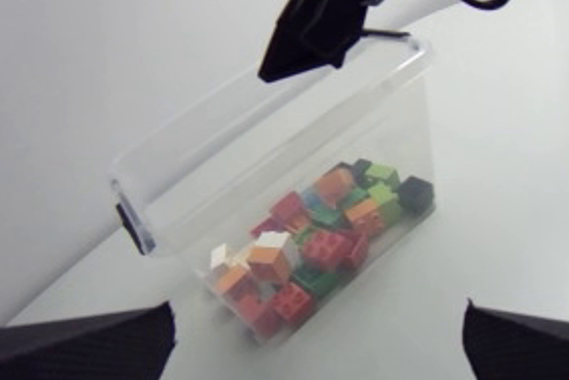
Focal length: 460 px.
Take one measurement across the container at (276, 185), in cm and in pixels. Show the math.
Actual span ≈ 23.4 cm
Edge pixels: (236, 80), (365, 266)
Span in pixels = √((365 - 236)² + (266 - 80)²) = 226 px
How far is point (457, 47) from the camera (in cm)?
73.6
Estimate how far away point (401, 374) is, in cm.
34.1
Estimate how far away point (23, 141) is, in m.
0.56
